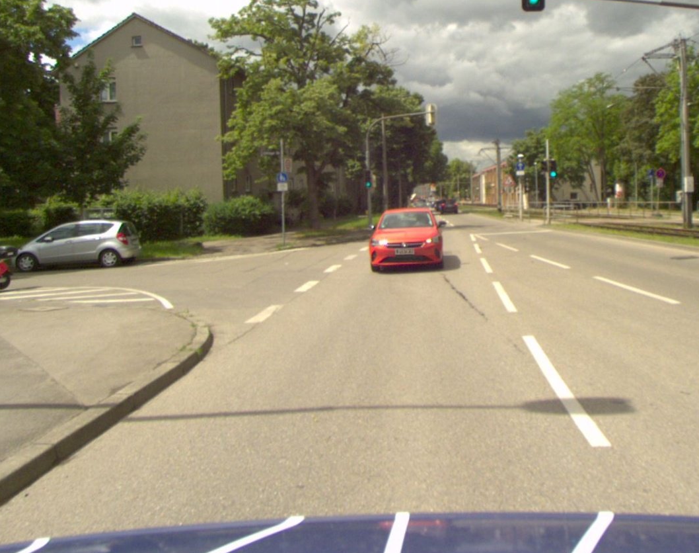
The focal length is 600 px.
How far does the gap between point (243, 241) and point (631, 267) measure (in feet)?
61.4

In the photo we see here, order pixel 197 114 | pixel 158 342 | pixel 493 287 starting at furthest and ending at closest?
pixel 197 114 → pixel 493 287 → pixel 158 342

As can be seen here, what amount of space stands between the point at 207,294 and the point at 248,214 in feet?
58.5

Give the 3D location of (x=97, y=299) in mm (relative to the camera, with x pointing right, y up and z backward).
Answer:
(-5471, -435, -14012)

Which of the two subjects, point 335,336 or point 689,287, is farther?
point 689,287

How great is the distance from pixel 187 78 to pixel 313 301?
25732mm

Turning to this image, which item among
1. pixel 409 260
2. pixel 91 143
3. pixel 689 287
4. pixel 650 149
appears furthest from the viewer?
pixel 650 149

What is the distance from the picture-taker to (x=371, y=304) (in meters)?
10.4

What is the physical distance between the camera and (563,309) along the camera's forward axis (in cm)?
904

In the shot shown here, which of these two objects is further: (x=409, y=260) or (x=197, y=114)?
(x=197, y=114)

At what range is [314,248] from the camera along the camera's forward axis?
79.4ft

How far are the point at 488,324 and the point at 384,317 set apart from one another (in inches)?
62.9

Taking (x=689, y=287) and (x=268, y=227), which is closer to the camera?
(x=689, y=287)

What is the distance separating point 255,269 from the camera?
17763mm

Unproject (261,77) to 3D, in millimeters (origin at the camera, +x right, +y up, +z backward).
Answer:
(-3773, 8974, -26613)

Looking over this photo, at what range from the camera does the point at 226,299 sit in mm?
12281

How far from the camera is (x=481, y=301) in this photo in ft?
33.7

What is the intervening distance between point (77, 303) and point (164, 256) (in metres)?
9.30

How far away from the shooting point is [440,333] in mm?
8000

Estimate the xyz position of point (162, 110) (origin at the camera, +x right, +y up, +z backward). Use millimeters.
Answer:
(-10034, 9227, -33330)

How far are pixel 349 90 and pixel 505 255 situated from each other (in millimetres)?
16432

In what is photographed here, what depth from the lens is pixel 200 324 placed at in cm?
980

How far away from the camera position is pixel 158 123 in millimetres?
33469
